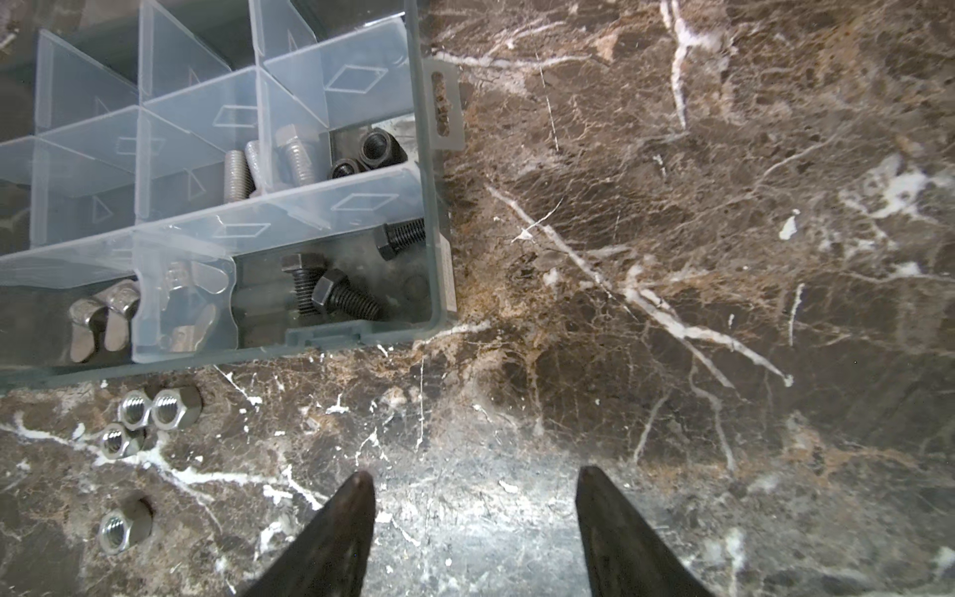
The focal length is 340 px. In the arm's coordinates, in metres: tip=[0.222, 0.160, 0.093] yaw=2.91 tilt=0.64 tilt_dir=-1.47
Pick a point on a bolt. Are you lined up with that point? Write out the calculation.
Bolt: pixel (333, 297)
Where the gripper would land if it went straight down: (512, 419)
Gap right in the image: about -0.092 m
Gap up in the image: about 0.060 m
Image right, in the arm's axes = (cos(yaw), sin(yaw)) = (cos(2.91), sin(2.91)) = (-0.973, 0.230)
Image up, in the arm's axes = (-sin(yaw), cos(yaw)) = (-0.230, -0.973)
Move = gap right * image right + gap up * image up = -0.092 * (-0.973, 0.230) + 0.060 * (-0.230, -0.973) = (0.076, -0.080) m
Target = tip + move = (0.222, 0.160) + (0.076, -0.080) = (0.298, 0.080) m
Length of the move = sqrt(0.076^2 + (-0.080)^2) = 0.110 m
Lined up (within 0.02 m)? 0.110 >= 0.02, so no
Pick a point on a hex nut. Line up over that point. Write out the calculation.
Hex nut: pixel (121, 442)
Where the gripper would land if it went straight down: (512, 419)
Gap right in the image: about -0.259 m
Gap up in the image: about -0.023 m
Image right, in the arm's axes = (cos(yaw), sin(yaw)) = (cos(2.91), sin(2.91)) = (-0.973, 0.230)
Image up, in the arm's axes = (-sin(yaw), cos(yaw)) = (-0.230, -0.973)
Move = gap right * image right + gap up * image up = -0.259 * (-0.973, 0.230) + (-0.023) * (-0.230, -0.973) = (0.257, -0.037) m
Target = tip + move = (0.222, 0.160) + (0.257, -0.037) = (0.479, 0.123) m
Length of the move = sqrt(0.257^2 + (-0.037)^2) = 0.260 m
Already lined up (within 0.02 m)? 0.260 >= 0.02, so no
